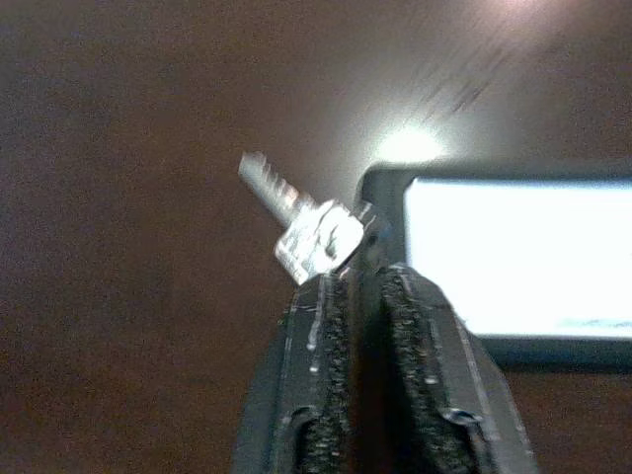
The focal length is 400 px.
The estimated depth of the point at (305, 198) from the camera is 13 centimeters.
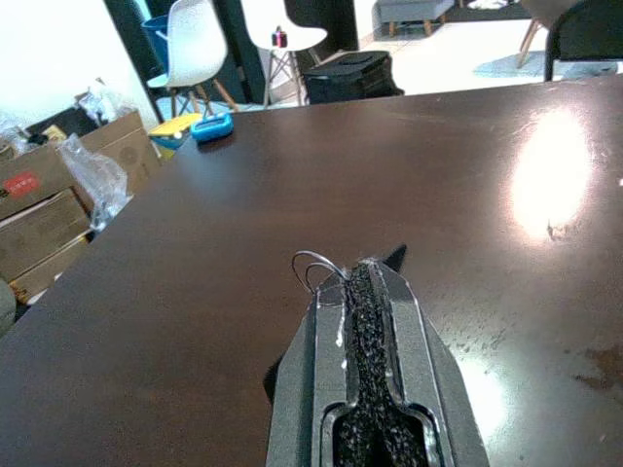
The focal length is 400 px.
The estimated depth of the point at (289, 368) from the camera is 8 centimeters.
